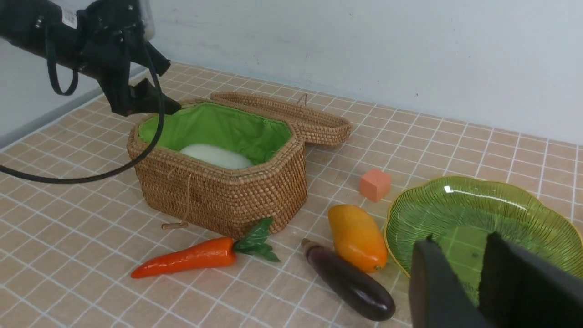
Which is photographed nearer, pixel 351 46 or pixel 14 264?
pixel 14 264

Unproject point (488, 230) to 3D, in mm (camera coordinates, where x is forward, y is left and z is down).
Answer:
(608, -274, 86)

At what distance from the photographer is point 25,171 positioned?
80.7cm

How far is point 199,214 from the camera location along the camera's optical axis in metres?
0.621

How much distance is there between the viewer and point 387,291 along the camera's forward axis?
0.501 m

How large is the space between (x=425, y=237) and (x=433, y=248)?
1.730 feet

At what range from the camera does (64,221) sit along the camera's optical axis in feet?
2.251

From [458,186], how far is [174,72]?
2.660 feet

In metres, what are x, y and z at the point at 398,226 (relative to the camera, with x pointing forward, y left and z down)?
(0.598, -0.142, 0.080)

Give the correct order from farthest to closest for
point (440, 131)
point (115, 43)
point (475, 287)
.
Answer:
point (440, 131) → point (475, 287) → point (115, 43)

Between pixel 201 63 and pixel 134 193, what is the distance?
1.664ft

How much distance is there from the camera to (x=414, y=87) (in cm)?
85.1

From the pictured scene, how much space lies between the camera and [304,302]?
0.533 meters

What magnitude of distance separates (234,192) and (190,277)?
142mm

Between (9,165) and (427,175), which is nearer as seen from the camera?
(427,175)

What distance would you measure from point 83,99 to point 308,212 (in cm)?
70.2

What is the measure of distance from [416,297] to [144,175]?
23.76 inches

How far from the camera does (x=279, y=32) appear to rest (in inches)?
36.46

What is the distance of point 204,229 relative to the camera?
647mm

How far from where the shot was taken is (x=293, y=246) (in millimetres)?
609

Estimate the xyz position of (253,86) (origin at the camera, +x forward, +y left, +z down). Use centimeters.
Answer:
(102.1, 11.8, -21.0)

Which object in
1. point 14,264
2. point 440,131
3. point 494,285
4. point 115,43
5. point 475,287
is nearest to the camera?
point 494,285

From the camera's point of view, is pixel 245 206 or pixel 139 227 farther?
pixel 139 227
